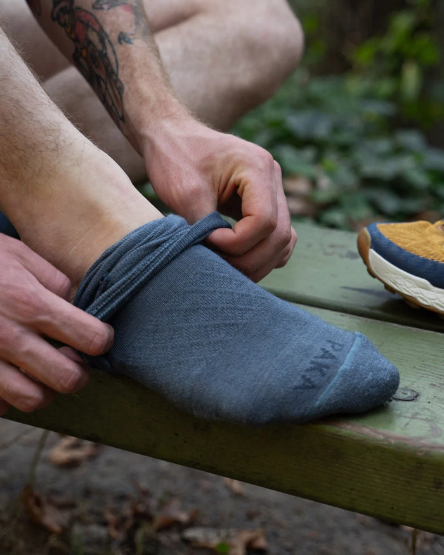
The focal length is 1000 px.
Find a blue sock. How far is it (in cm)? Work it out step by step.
Location: (224, 334)
Endpoints: (87, 273), (381, 403)
Span in pixels = √((381 − 87)² + (403 − 273)²) = 321 px
True span ≈ 21.0 cm
Distance from the camera = focal length × true span ÷ span in pixels = 1000 × 21.0 ÷ 321 = 65.4 cm
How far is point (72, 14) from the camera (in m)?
0.925
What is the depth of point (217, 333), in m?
0.649
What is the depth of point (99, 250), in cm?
68.7
